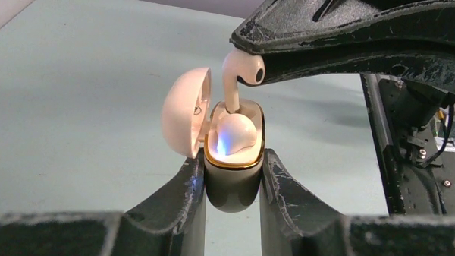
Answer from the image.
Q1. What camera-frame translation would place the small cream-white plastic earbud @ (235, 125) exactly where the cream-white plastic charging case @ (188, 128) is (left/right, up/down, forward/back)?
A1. Left 1.7 cm, down 0.1 cm, back 0.5 cm.

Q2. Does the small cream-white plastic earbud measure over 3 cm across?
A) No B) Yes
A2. A) No

